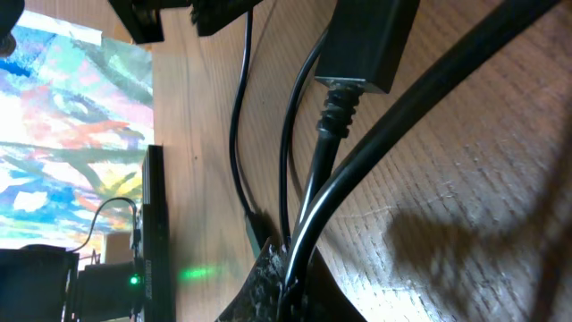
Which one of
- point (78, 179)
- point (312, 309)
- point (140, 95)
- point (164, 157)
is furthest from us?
point (78, 179)

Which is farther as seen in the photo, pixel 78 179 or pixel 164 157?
pixel 78 179

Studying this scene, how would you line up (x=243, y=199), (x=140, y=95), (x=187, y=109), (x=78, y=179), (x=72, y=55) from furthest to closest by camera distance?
(x=78, y=179), (x=140, y=95), (x=72, y=55), (x=187, y=109), (x=243, y=199)

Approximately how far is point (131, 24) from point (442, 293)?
14.3 centimetres

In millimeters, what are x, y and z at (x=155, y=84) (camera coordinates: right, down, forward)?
(-255, -150, 579)

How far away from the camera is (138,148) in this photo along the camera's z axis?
1.001 meters

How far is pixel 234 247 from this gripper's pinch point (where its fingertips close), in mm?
118

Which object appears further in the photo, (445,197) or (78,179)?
(78,179)

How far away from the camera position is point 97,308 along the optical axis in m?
0.314

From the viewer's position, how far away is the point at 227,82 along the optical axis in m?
0.242

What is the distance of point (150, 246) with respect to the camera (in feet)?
1.176

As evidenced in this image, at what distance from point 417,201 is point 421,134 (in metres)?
0.021

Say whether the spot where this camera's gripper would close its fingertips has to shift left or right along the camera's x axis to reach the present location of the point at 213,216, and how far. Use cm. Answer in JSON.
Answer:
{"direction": "left", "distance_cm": 5.9}

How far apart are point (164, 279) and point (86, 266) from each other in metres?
0.089

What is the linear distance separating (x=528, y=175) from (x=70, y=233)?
1687mm

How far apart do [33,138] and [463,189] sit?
3.625 ft

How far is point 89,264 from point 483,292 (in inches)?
15.65

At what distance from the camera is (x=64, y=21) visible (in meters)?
0.619

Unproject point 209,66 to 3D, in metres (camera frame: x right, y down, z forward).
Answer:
(-0.074, -0.093, 0.289)

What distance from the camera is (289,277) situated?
0.210 feet

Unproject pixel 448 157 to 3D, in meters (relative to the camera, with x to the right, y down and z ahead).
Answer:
(0.048, -0.001, 0.085)

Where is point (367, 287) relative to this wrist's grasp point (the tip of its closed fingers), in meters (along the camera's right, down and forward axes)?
(0.031, 0.012, 0.010)

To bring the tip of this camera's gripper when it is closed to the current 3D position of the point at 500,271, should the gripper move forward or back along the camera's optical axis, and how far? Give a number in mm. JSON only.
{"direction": "back", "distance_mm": 23}

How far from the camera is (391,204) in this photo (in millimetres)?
100

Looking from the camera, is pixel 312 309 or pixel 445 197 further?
pixel 445 197

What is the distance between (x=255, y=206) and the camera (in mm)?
184

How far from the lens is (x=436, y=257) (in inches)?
3.36
